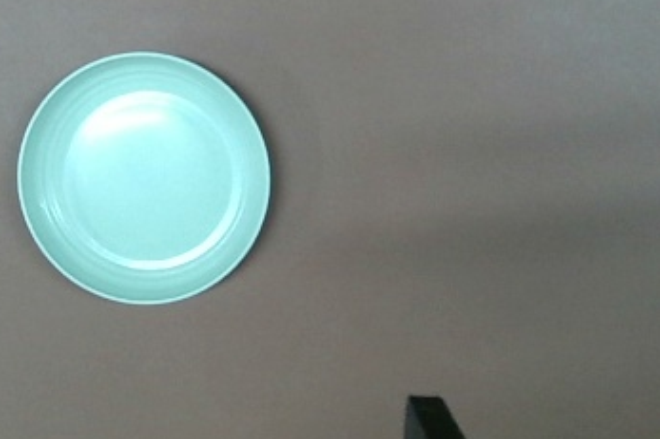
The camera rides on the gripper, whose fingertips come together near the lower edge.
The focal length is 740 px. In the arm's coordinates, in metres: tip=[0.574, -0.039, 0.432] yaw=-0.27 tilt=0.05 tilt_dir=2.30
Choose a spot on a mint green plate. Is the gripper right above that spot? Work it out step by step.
Mint green plate: pixel (143, 156)
Where the gripper would land: (248, 201)
Gap right in the image ~ -0.084 m
Gap up in the image ~ 0.037 m
Image right, in the arm's axes = (cos(yaw), sin(yaw)) = (cos(-0.27), sin(-0.27)) = (0.964, -0.267)
Image up, in the arm's axes = (-sin(yaw), cos(yaw)) = (0.267, 0.964)
Move = gap right * image right + gap up * image up = -0.084 * (0.964, -0.267) + 0.037 * (0.267, 0.964) = (-0.071, 0.058) m
Goal = tip + move = (0.574, -0.039) + (-0.071, 0.058) = (0.503, 0.019) m
Distance to move = sqrt((-0.071)**2 + 0.058**2) = 0.092 m
Lined up (within 0.02 m)? 0.092 >= 0.02, so no
